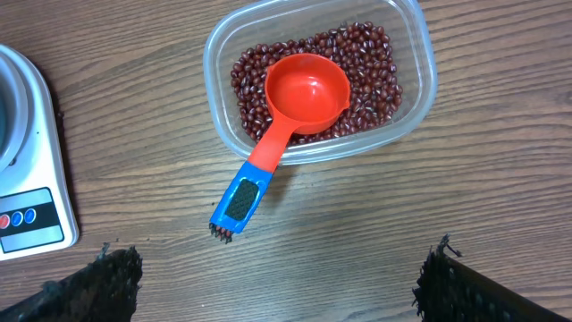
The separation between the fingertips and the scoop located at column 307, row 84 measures 18 centimeters.
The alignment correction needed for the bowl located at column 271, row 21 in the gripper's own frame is 1 centimeter left and 7 centimeters up.
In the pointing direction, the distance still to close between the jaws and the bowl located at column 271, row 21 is 17 centimeters.
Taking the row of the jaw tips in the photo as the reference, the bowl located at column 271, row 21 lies above it.
